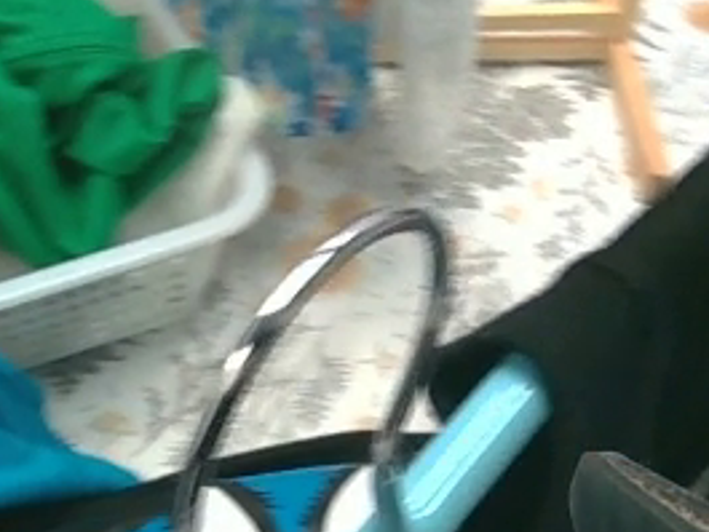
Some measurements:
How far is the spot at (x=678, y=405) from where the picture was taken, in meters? Approximately 0.213 meters.
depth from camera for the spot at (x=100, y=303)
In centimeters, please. The spot at (x=100, y=303) sits about 49.6 centimeters away.
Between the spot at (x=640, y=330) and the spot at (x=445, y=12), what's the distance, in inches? Approximately 14.3 inches.
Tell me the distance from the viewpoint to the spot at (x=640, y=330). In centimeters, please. The depth is 19.4 centimeters.
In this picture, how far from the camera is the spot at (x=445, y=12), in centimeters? Roughly 53.1 centimeters.
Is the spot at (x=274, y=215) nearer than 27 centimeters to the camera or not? No.
